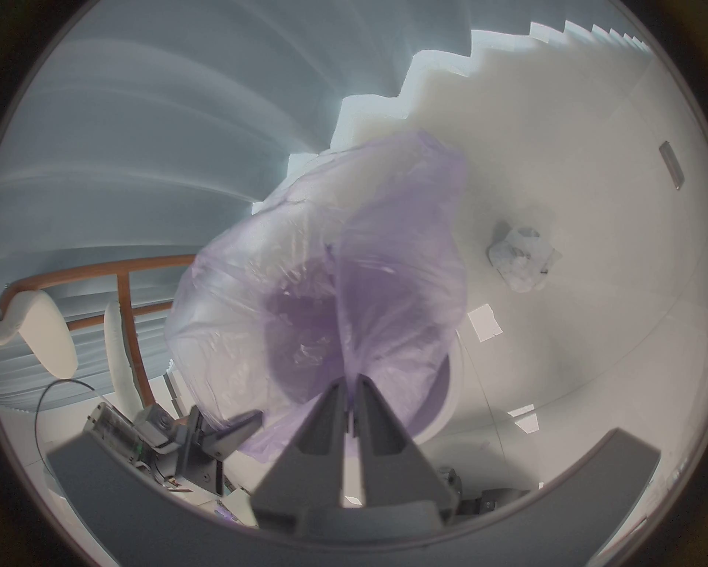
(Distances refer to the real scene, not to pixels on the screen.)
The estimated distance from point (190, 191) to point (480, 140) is 629 millimetres.
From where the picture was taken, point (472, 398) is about 322 millimetres away.
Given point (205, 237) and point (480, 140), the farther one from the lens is point (205, 237).
